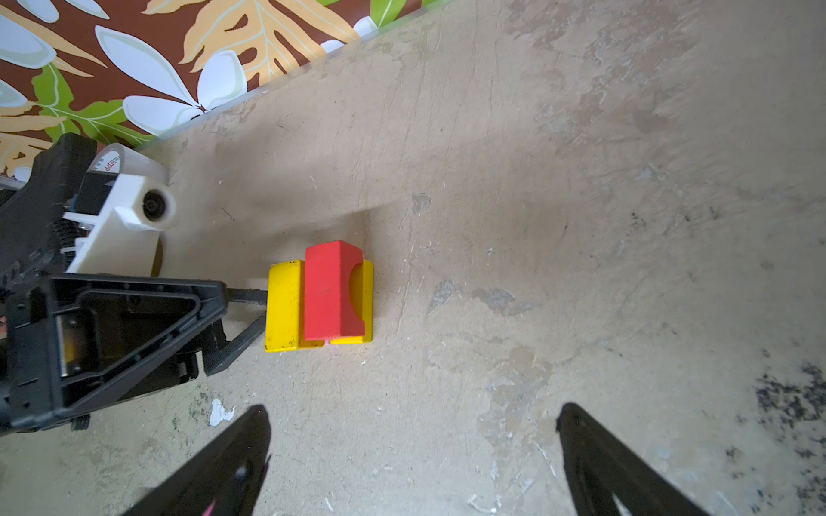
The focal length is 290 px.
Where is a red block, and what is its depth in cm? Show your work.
Location: (331, 319)
Opposite edges: (332, 242), (334, 338)
Size in the image = √((334 - 332)² + (338 - 242)²) = 96 px
Actual size ≈ 6.0 cm
Depth = focal length × actual size / size in the image = 290 × 6.0 / 96 = 18.1 cm
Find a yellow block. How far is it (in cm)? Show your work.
Location: (285, 296)
Opposite edges: (284, 262), (295, 349)
Size in the image = √((295 - 284)² + (349 - 262)²) = 88 px
Actual size ≈ 5.8 cm
Depth = focal length × actual size / size in the image = 290 × 5.8 / 88 = 19.1 cm
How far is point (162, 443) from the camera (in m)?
0.278
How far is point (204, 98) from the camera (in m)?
0.400
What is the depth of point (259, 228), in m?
0.294
